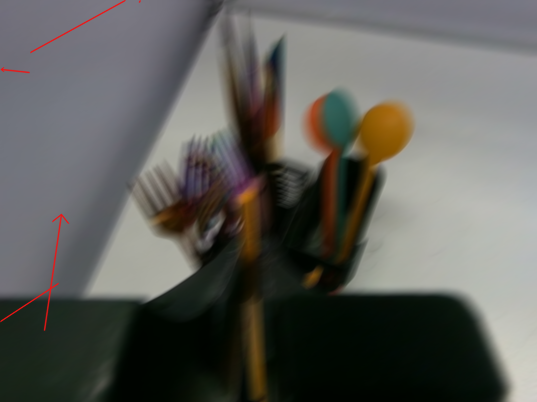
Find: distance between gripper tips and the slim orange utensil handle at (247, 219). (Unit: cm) 4.5
